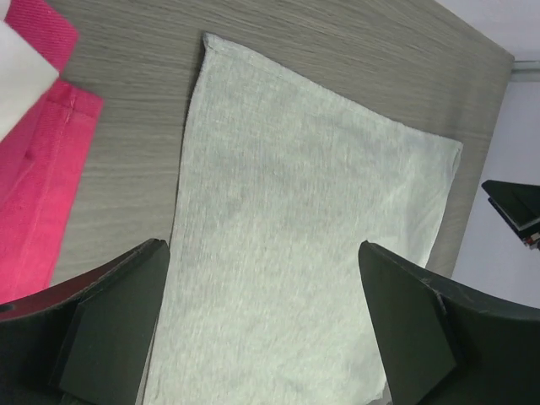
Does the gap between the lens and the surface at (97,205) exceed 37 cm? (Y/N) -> N
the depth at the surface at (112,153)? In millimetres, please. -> 221 mm from the camera.
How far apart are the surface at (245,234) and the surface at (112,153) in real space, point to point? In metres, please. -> roughly 0.139 m
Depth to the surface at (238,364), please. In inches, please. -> About 14.1 in from the camera.
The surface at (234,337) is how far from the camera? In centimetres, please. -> Roughly 34.4 cm from the viewpoint.
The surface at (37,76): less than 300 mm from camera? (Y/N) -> Y
